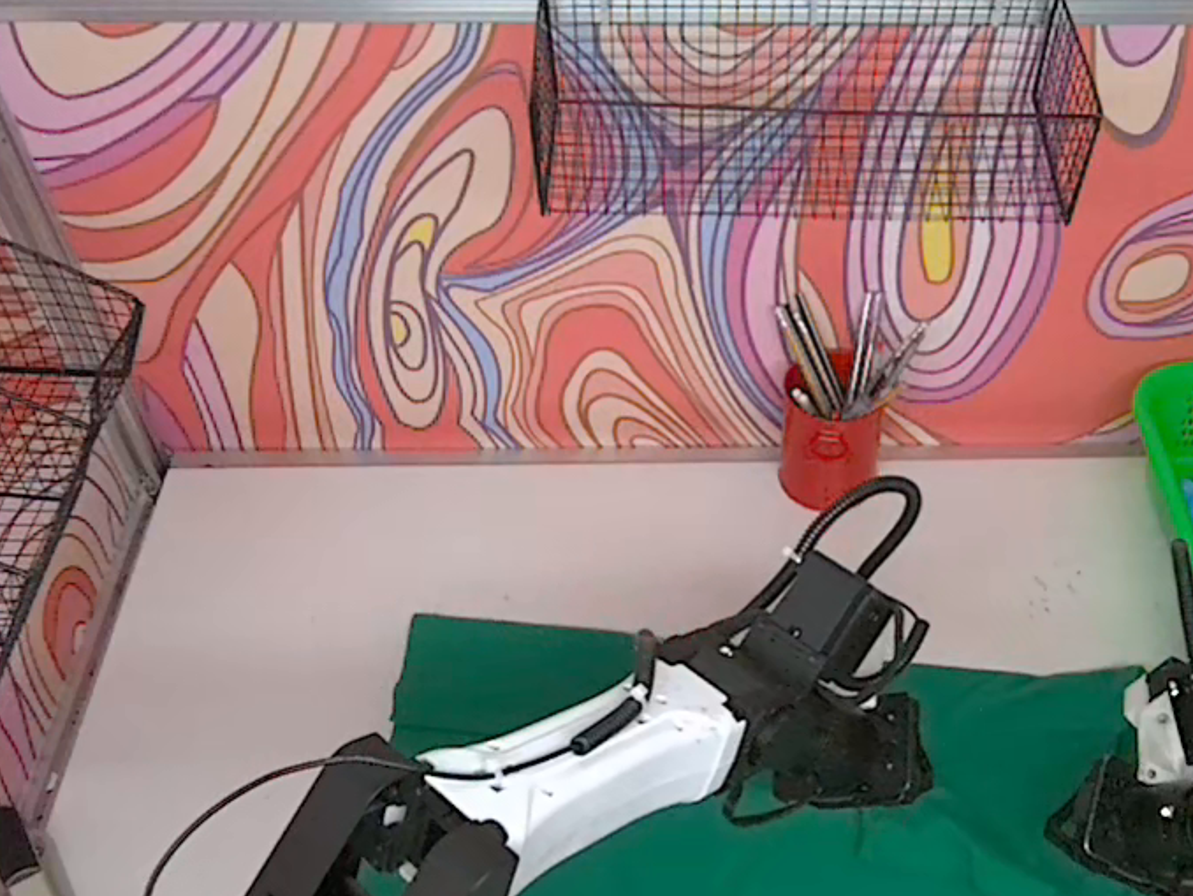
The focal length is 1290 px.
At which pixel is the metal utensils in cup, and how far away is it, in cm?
(836, 382), 117.6 cm
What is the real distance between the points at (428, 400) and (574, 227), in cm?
23.8
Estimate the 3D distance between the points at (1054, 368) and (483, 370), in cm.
53.4
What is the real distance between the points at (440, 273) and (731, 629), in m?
0.532
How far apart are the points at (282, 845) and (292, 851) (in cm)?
0.6
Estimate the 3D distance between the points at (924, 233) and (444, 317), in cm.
43.5
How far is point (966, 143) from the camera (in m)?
1.057
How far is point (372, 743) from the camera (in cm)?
54.3
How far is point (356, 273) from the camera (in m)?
1.130
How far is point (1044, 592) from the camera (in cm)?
114.2
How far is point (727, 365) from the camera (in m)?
1.213
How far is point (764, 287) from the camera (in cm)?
114.9
